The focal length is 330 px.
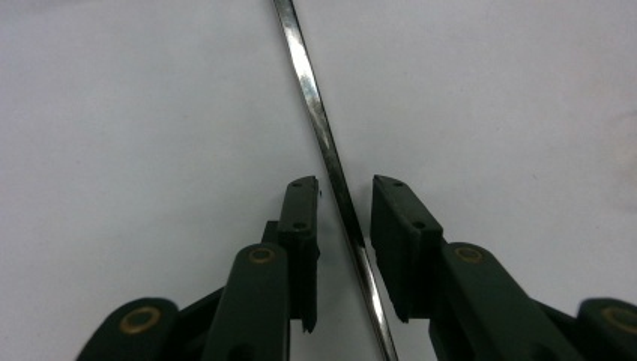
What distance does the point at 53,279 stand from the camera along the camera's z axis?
108 millimetres

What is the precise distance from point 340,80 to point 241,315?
0.271ft

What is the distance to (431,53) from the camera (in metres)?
0.11

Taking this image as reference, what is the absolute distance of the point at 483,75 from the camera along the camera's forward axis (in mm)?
113

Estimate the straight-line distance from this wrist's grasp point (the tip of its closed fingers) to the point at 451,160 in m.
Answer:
0.04

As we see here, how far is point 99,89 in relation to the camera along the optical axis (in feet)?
0.35

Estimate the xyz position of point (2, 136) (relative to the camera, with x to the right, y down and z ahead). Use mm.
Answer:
(-102, -15, 105)

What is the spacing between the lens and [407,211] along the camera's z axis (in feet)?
0.25

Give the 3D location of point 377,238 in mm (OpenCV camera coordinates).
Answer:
(16, 16, 90)

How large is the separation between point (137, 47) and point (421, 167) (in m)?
0.10

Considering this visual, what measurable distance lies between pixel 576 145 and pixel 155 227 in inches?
5.90

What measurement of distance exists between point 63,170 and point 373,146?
10.3cm

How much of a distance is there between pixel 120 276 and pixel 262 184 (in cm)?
5.7

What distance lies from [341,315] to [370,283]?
15mm

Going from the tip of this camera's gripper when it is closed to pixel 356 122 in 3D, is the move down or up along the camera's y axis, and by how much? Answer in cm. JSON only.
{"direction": "up", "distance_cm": 2.7}

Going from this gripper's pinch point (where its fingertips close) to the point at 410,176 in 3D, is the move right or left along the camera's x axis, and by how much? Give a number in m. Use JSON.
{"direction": "right", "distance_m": 0.023}

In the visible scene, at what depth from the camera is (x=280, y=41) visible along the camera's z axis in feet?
0.36

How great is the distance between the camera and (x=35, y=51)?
10.4 centimetres

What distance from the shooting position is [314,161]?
11.1 centimetres

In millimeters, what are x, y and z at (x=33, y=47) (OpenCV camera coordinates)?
(-92, -43, 104)

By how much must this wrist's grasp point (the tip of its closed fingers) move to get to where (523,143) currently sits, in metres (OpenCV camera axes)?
(0.063, -0.021, 0.001)

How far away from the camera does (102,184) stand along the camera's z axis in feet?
0.35
